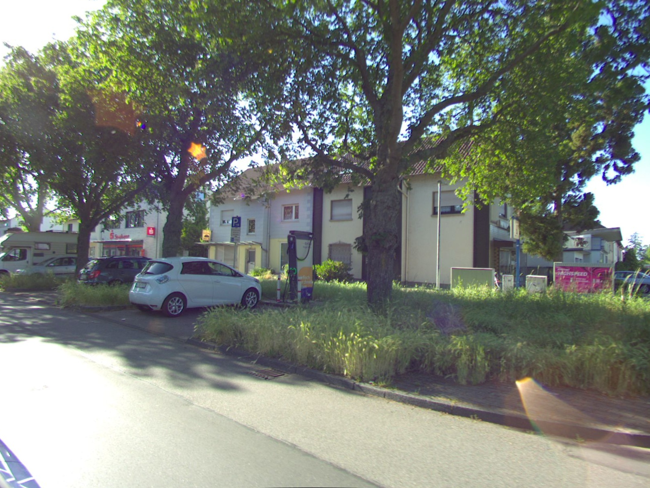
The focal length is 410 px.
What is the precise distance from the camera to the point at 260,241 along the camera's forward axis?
31352mm

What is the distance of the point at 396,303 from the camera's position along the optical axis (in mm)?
8064

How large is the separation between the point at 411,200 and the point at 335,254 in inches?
252

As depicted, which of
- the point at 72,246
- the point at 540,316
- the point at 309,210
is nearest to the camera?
the point at 540,316

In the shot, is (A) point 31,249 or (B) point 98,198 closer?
(B) point 98,198

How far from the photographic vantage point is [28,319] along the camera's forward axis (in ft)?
31.5

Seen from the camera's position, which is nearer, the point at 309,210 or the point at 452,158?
the point at 452,158

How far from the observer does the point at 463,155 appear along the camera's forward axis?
42.4 ft

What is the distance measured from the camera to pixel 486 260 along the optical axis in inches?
856

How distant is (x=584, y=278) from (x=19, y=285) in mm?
23298

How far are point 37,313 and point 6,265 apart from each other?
14.1 m

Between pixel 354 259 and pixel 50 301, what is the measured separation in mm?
17399

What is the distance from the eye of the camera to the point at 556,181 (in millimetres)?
11279

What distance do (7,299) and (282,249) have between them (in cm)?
1878

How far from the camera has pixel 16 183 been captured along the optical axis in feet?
77.7

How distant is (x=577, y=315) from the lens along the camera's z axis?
8100mm

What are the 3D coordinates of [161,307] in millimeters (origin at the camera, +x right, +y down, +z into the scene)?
(-4243, 1596, 10381)

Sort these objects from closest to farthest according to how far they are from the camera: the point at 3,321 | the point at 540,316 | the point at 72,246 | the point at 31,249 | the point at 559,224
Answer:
the point at 540,316 → the point at 3,321 → the point at 559,224 → the point at 31,249 → the point at 72,246

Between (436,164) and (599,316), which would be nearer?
(599,316)

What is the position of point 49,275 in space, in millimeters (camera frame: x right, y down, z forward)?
(-12555, 1382, 18116)

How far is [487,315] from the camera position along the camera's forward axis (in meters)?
7.89

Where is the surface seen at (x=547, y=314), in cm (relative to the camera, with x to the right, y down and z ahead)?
(480, 149, 889)

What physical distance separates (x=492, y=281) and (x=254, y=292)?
8091mm
